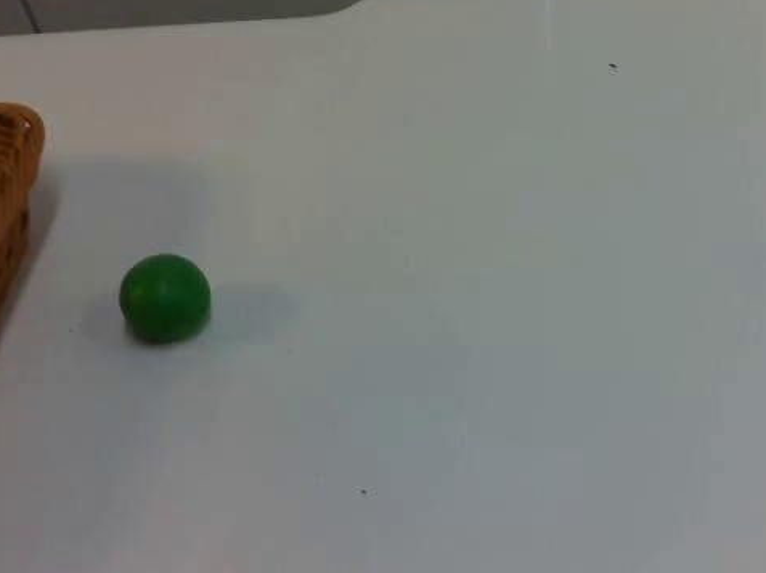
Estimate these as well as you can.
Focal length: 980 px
Q1. Would the green ball at x=164, y=291 make it through a 20 mm-wide passage?
(a) Yes (b) No
A1. b

